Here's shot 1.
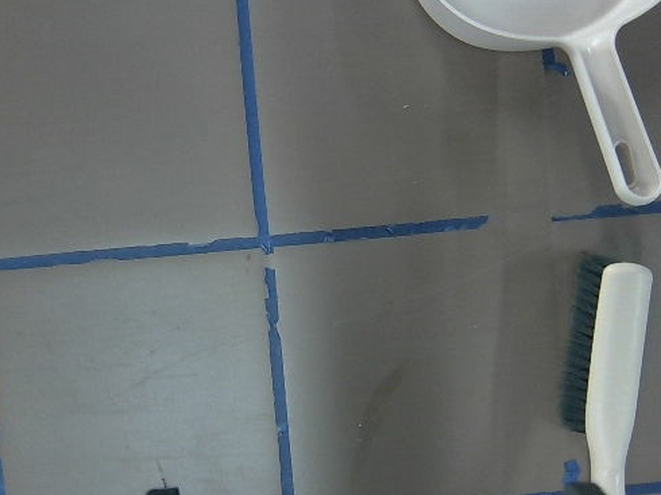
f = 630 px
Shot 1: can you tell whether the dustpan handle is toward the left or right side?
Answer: right
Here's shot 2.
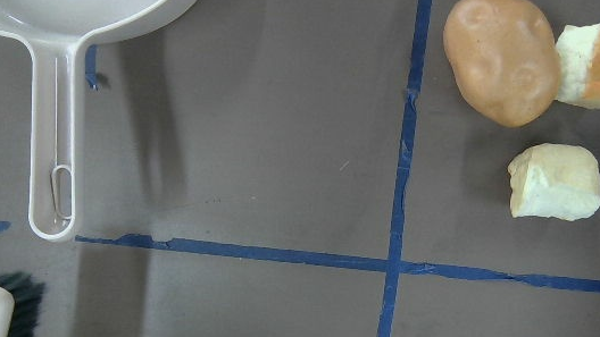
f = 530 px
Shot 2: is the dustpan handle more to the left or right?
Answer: left
